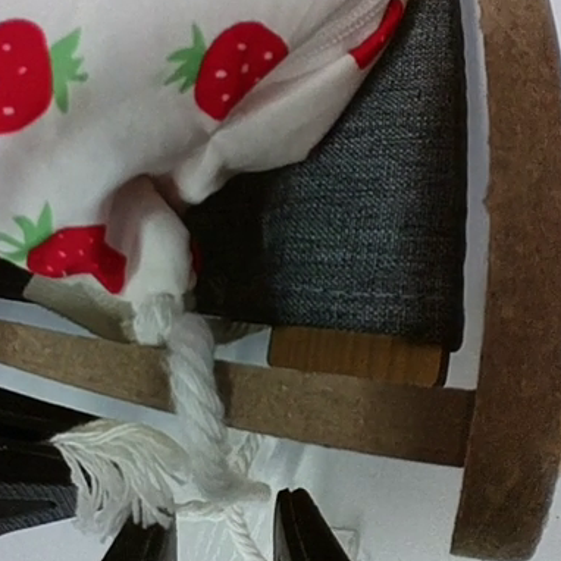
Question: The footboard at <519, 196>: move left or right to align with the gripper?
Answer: Left

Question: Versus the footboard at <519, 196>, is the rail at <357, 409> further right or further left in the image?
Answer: Left

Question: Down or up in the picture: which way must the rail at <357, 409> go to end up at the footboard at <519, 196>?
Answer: Up

